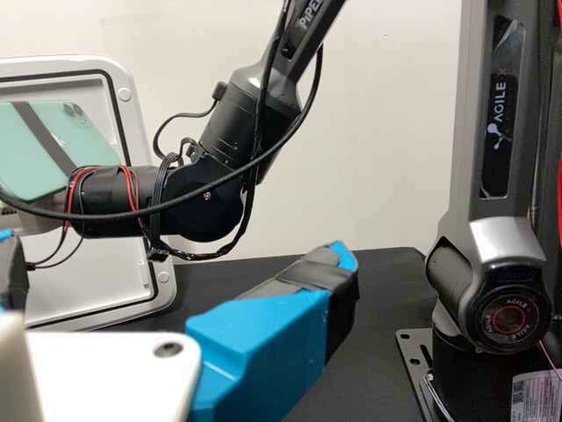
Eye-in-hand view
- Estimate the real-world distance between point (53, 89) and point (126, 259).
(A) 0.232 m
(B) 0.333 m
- (A)
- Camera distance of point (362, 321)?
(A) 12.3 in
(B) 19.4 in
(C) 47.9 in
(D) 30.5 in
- (B)
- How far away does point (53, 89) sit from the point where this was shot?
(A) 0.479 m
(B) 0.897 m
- (A)
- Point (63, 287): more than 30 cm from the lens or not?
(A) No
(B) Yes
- (B)
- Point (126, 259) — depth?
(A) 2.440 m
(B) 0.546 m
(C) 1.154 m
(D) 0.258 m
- (B)
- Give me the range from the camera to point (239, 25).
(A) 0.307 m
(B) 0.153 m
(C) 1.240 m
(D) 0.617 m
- (D)
